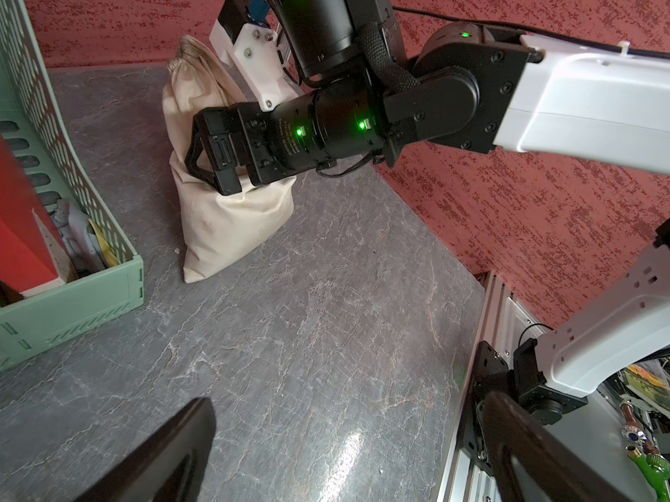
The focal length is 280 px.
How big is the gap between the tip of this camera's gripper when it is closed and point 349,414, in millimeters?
293

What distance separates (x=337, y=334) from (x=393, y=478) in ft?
0.56

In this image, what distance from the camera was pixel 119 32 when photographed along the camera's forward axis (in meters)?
0.44

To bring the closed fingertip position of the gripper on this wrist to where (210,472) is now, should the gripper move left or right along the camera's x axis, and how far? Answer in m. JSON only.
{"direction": "left", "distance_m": 0.119}

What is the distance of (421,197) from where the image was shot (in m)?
0.70

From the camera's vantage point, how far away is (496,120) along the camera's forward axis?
0.17 m

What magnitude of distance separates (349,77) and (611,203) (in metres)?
0.59

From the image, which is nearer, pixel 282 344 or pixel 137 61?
pixel 282 344

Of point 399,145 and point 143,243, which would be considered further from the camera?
point 143,243

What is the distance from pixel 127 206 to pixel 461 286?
1.931 ft

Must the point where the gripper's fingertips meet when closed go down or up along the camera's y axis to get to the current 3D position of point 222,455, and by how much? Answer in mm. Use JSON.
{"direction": "down", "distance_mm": 133}

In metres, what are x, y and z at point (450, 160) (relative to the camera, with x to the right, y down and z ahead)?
(0.260, -0.190, 0.619)

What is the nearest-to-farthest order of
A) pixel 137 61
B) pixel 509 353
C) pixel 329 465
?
pixel 329 465
pixel 137 61
pixel 509 353

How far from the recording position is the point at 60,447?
233 mm

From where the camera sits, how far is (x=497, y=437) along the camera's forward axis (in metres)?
0.09

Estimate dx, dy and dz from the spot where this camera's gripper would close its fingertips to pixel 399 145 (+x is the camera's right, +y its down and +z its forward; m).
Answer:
(0.044, -0.125, 0.116)

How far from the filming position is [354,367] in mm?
387

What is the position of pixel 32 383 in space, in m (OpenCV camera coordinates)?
(-0.245, 0.101, 0.243)

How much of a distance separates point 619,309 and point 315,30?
36.4cm

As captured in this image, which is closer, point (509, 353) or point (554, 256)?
point (509, 353)

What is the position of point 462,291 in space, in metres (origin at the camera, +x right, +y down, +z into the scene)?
(0.274, 0.081, 0.593)

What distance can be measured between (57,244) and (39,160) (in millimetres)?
135

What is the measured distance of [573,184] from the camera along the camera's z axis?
1.704 feet

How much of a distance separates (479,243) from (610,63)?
0.57 m

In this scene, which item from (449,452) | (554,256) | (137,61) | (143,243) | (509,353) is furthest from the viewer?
(554,256)

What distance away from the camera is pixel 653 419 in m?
0.72

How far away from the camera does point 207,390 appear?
0.30 metres
